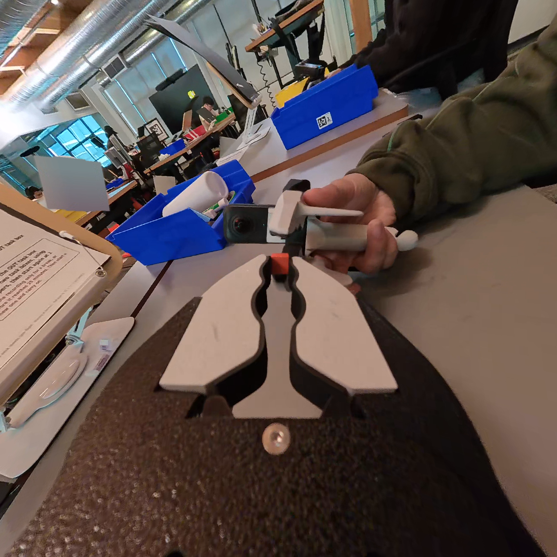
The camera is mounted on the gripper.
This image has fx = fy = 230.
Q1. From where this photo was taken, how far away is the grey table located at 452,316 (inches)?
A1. 8 in.

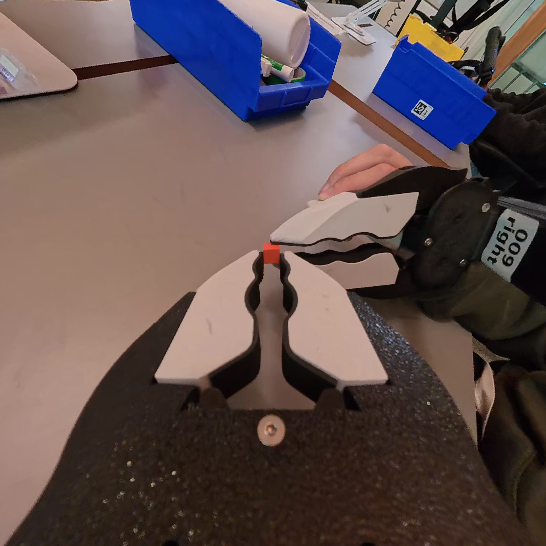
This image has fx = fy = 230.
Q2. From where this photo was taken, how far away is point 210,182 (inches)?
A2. 11 in.

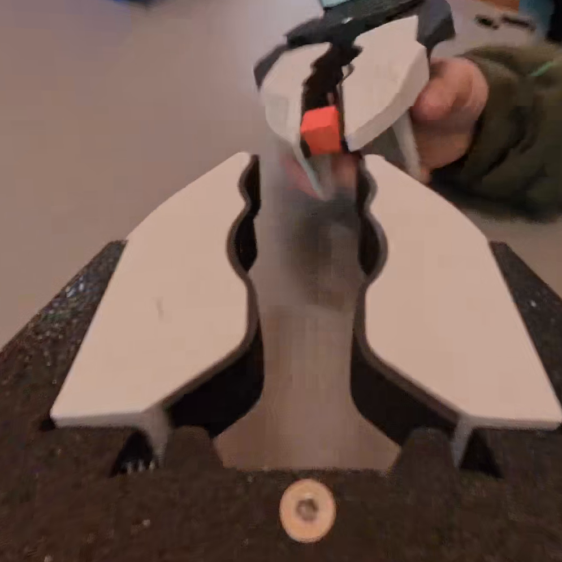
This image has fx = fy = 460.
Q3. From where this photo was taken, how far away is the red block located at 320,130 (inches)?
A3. 5 in.

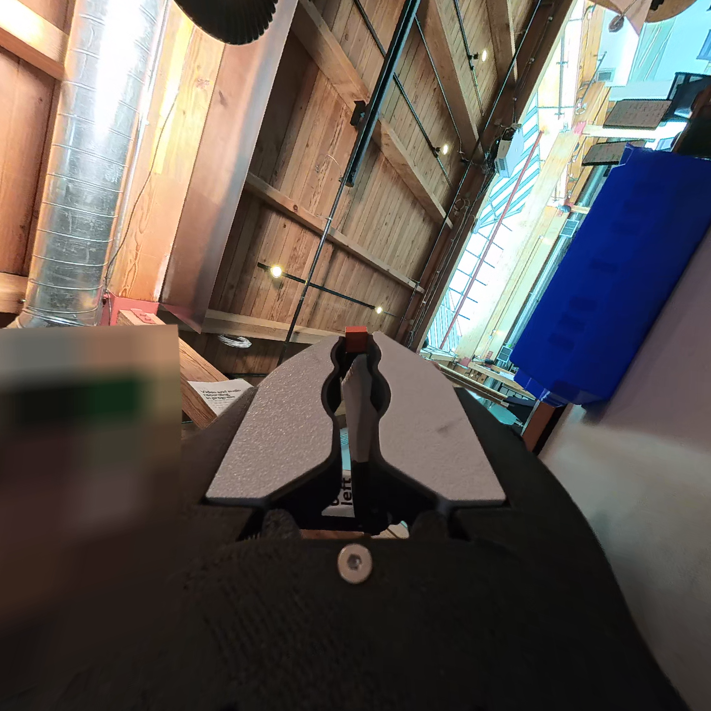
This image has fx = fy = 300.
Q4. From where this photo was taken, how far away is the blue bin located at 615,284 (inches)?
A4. 13 in.

